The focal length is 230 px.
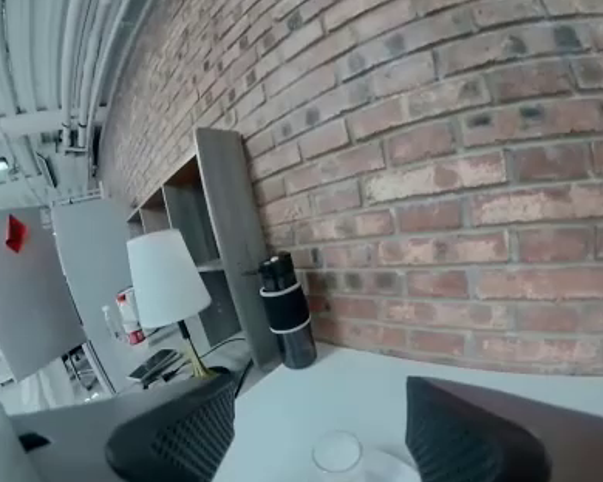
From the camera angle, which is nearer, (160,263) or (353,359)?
(160,263)

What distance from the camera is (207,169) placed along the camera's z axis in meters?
0.520

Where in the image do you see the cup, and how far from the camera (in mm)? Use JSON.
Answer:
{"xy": [337, 458], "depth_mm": 181}

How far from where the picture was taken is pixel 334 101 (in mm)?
417

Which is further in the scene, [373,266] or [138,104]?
[138,104]

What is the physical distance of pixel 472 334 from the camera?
1.082ft

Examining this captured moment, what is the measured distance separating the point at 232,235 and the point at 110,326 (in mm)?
876

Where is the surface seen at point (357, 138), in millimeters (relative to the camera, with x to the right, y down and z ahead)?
(100, -188, 405)

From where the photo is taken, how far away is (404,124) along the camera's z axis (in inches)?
13.66

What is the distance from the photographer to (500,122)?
0.254 m

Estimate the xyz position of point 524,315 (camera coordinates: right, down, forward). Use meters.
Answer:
(0.353, 0.110, 0.268)

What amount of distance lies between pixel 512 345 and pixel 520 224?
204 mm

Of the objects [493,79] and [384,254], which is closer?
[493,79]

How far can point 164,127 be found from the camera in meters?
0.938

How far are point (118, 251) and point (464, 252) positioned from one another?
1.750 meters

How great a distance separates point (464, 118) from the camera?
0.937 ft

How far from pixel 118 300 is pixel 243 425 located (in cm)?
76.8

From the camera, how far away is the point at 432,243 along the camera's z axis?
357mm
